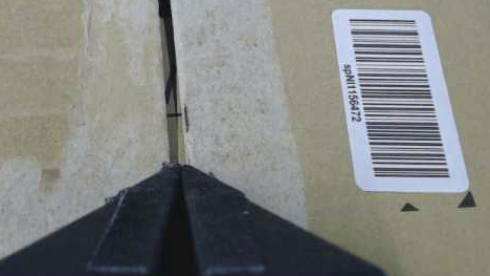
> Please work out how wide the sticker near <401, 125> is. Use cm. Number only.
3.2
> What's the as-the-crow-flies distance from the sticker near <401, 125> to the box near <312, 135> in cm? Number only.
2.6
